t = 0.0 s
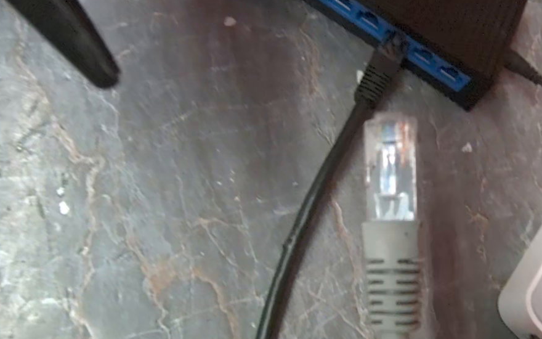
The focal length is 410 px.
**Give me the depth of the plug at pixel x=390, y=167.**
Roughly 8.6 cm.

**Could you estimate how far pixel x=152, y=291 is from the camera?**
Roughly 16.7 cm.

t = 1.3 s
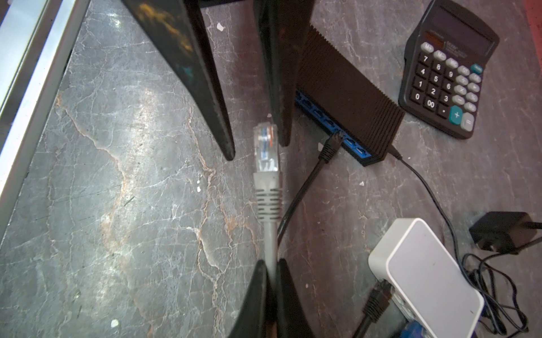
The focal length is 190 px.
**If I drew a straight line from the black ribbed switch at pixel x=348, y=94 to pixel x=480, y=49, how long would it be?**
Roughly 23.8 cm.

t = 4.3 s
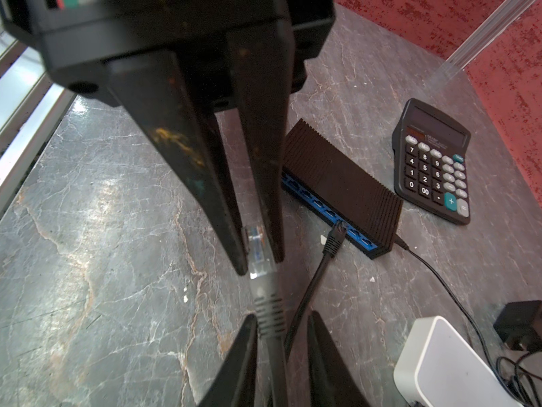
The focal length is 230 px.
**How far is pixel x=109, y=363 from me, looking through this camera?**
Roughly 13.9 cm.

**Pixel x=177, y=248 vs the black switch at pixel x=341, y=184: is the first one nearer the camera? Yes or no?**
Yes.

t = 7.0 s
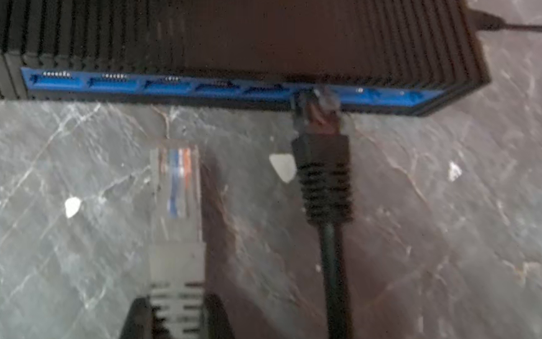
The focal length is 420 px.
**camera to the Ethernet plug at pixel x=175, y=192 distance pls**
Roughly 9.5 cm.

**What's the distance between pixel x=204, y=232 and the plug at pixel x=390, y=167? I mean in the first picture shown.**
Roughly 10.3 cm.

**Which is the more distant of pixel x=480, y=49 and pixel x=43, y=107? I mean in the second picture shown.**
Pixel x=480, y=49.

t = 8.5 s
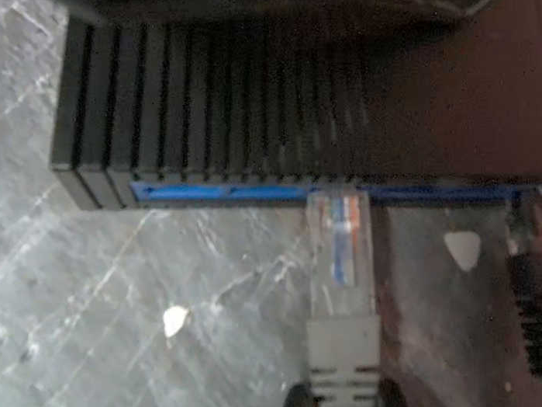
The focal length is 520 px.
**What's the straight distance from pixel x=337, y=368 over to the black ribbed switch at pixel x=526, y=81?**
Roughly 6.2 cm.

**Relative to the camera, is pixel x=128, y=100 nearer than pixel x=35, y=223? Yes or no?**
Yes.

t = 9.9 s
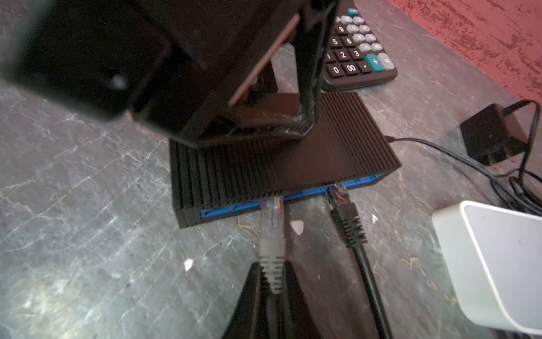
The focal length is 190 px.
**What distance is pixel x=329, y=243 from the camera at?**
Roughly 11.8 cm.

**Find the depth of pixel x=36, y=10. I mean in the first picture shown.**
Roughly 8.7 cm.

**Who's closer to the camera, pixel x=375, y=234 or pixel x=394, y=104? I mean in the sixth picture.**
Pixel x=375, y=234.

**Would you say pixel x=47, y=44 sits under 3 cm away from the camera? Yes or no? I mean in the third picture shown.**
No.

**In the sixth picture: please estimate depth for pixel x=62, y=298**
Roughly 7.8 cm.

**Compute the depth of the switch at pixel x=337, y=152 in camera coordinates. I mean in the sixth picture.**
Roughly 11.8 cm.

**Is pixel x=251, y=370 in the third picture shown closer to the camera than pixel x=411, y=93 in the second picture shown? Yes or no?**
Yes.

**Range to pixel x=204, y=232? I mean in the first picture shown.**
Roughly 17.3 cm.

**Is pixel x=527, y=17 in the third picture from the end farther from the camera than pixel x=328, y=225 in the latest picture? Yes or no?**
Yes.

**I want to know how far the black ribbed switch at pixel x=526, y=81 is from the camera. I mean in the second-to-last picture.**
Roughly 9.6 cm.

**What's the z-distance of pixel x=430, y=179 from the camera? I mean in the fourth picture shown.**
Roughly 15.5 cm.

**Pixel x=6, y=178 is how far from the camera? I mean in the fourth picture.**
Roughly 10.1 cm.

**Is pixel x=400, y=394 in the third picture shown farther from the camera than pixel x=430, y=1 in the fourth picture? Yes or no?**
Yes.

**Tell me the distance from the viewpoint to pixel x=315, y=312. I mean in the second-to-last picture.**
Roughly 9.6 cm.

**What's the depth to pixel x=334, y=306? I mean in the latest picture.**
Roughly 10.3 cm.

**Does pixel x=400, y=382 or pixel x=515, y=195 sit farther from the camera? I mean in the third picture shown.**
Pixel x=515, y=195.

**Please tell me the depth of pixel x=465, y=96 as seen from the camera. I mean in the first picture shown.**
Roughly 18.8 cm.

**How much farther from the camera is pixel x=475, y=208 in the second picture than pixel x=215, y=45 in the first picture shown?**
5.2 cm.

